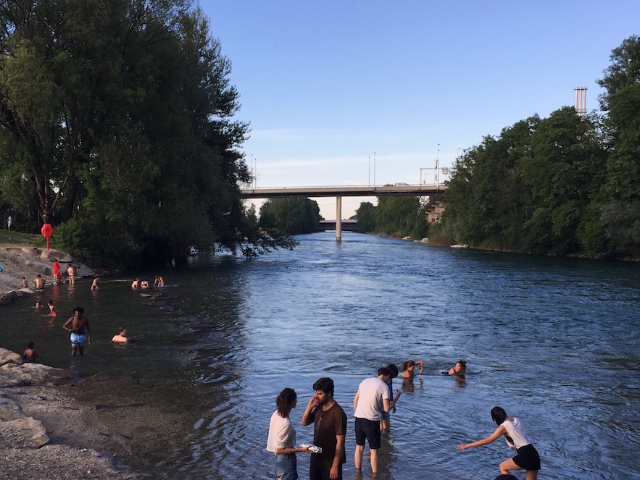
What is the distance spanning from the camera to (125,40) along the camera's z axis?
4326 centimetres

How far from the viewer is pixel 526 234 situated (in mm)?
77129

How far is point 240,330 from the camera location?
1002 inches

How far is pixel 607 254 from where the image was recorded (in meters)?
65.2

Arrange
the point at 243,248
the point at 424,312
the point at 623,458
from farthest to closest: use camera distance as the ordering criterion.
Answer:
the point at 243,248 → the point at 424,312 → the point at 623,458

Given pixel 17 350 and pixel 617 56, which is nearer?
pixel 17 350

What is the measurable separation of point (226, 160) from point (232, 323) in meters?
33.3

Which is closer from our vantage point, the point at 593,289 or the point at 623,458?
the point at 623,458

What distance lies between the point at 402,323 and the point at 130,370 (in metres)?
13.4

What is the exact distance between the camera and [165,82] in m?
45.1

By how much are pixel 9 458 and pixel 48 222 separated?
122 ft

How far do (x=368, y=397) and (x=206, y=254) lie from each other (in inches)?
1966

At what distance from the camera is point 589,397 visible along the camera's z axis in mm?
16466

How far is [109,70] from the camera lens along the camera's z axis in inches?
1618

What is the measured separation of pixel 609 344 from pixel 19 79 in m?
32.3

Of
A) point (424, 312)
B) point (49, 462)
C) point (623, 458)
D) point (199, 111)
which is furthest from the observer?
point (199, 111)

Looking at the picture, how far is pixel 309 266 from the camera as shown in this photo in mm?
60725

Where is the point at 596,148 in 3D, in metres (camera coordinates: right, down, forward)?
(28.49, -9.45, 70.01)

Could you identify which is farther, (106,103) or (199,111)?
(199,111)

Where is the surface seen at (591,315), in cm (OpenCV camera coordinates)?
(1211, 339, 2995)

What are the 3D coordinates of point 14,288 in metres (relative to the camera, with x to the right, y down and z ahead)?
(-15.19, 2.42, 32.83)

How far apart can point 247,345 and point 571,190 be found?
188 ft

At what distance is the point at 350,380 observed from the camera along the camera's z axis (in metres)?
17.6
